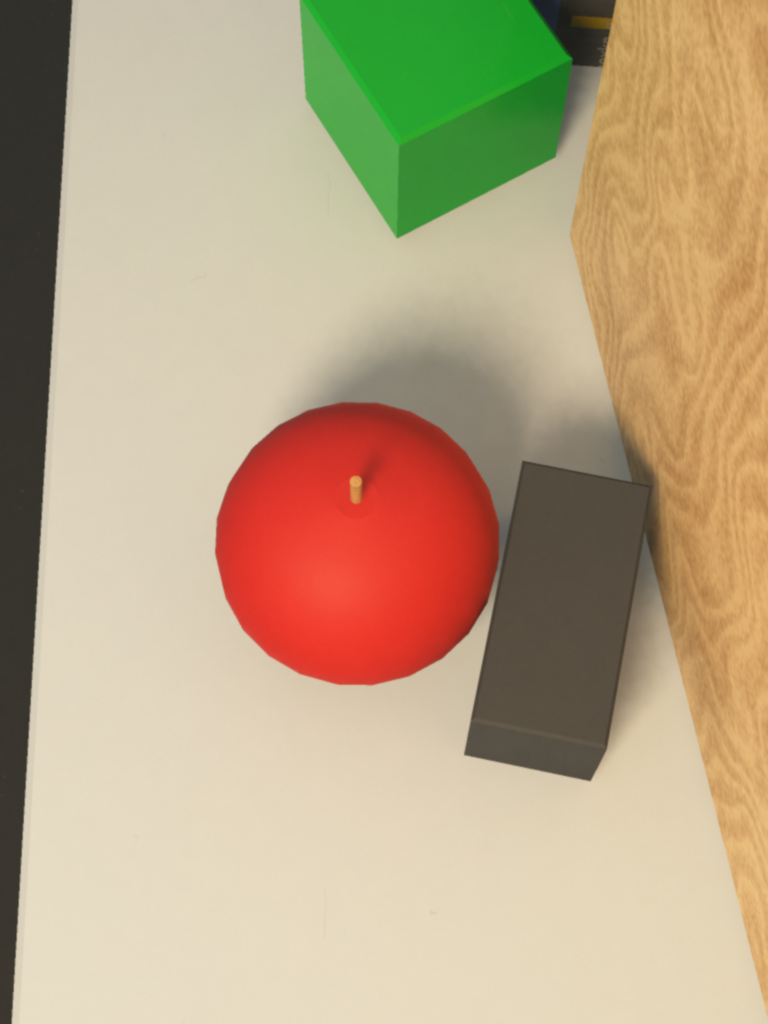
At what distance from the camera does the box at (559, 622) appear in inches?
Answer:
16.9
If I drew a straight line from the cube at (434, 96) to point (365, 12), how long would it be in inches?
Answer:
1.1
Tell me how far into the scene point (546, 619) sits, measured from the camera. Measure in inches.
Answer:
16.9
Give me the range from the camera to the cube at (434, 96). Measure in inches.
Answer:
18.1
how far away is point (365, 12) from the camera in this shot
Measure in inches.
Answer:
18.4
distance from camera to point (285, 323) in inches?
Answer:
19.4
